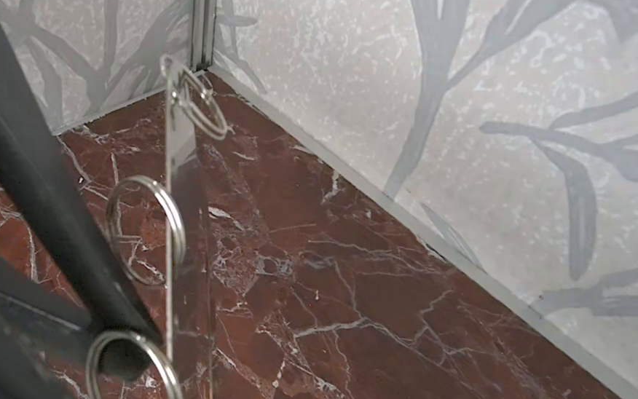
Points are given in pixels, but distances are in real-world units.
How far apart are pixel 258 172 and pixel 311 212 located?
0.088 meters

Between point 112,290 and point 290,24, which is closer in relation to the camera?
point 112,290

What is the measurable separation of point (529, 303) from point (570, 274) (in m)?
0.059

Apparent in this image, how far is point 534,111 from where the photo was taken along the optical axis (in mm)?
562

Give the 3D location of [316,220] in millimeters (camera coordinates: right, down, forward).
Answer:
(-10, 26, 631)

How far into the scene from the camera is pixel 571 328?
0.619 metres

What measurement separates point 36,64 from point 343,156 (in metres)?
0.456

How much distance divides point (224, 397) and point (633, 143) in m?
0.411

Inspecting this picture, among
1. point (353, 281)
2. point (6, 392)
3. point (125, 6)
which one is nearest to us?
point (6, 392)

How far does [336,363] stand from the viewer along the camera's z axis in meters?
0.505

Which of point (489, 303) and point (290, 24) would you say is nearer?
point (489, 303)

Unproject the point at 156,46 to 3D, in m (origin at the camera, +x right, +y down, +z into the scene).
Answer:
(-0.266, -0.237, 0.784)

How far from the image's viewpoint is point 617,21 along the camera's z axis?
1.633 ft

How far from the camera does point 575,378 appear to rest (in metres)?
0.563

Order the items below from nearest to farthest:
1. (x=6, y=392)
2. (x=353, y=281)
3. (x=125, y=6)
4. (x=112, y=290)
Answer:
(x=6, y=392) → (x=112, y=290) → (x=353, y=281) → (x=125, y=6)

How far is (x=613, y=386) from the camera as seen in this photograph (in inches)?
23.08

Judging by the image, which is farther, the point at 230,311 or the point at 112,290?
the point at 230,311

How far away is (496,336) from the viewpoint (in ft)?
1.888

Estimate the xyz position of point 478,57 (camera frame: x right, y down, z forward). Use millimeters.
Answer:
(148, -132, 577)

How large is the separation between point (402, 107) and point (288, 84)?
0.608 feet

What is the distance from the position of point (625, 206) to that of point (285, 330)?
32.2cm

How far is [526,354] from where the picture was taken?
1.868 feet

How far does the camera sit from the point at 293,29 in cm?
71.5
